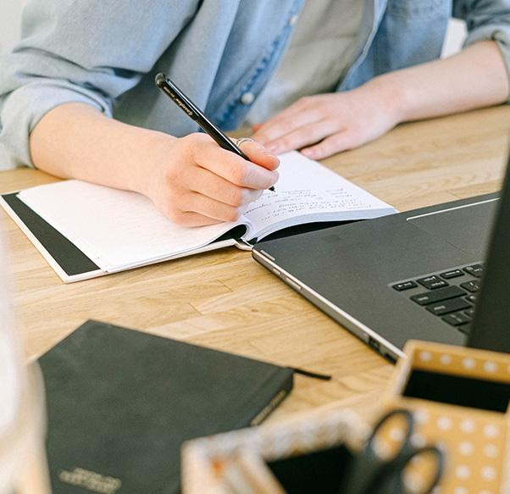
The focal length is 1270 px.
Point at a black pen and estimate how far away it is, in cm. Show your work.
Location: (197, 115)
Edge pixels: (156, 75), (274, 189)
Apparent span = √((274 − 156)² + (189 − 75)²) = 164 px
Real span ≈ 12.2 cm
Depth = focal length × real span ÷ apparent span = 1270 × 12.2 ÷ 164 = 94.5 cm
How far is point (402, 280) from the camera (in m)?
0.867
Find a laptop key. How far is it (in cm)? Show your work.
Location: (437, 295)
Edge pixels: (412, 300), (463, 291)
Apparent span = √((463 − 412)² + (300 − 291)²) = 52 px
Real span ≈ 3.5 cm
Depth = focal length × real span ÷ apparent span = 1270 × 3.5 ÷ 52 = 85.5 cm
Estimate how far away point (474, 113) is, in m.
1.276
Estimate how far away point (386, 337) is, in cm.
80.7
